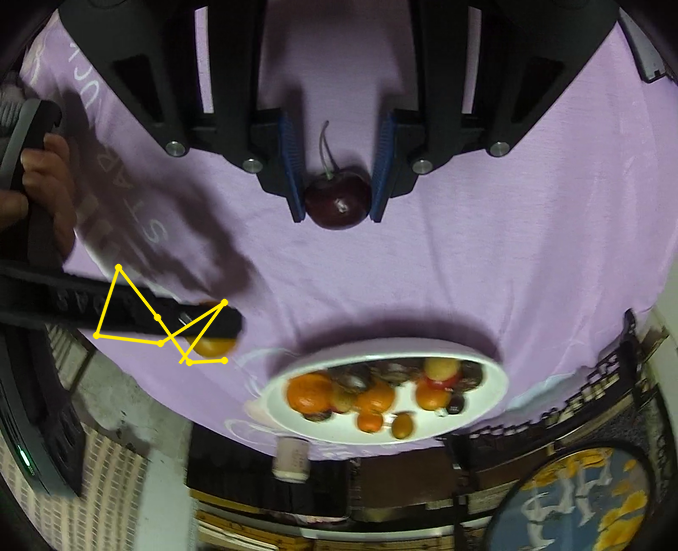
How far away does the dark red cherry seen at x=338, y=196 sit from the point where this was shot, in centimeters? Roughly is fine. 10 centimeters.
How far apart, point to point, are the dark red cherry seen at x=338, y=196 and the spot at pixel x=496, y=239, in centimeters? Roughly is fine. 11 centimeters.
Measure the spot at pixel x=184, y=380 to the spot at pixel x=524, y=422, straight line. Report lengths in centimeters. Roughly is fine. 53 centimeters.
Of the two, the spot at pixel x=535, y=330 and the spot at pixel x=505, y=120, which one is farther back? The spot at pixel x=535, y=330.
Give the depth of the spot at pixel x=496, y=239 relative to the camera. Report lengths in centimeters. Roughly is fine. 14 centimeters.
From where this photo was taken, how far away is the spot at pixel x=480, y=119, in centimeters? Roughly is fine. 6 centimeters.
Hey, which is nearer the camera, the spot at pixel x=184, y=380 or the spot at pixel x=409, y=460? The spot at pixel x=184, y=380.
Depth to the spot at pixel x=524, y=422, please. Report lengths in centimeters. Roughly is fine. 31 centimeters.
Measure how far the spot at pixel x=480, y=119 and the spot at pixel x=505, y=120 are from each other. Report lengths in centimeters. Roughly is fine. 1 centimeter.
